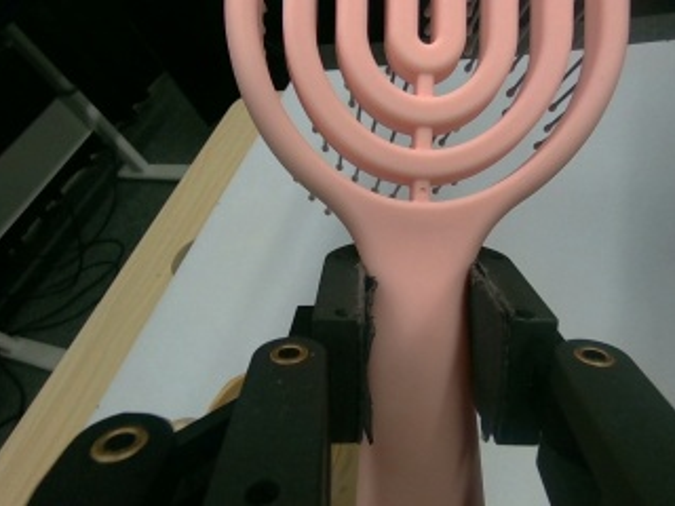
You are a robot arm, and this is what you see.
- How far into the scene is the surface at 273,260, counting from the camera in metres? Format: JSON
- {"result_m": 0.383}
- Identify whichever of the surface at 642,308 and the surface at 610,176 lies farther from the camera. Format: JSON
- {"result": "surface at 610,176"}
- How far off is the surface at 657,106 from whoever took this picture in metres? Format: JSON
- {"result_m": 0.329}
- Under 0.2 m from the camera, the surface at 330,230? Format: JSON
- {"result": false}
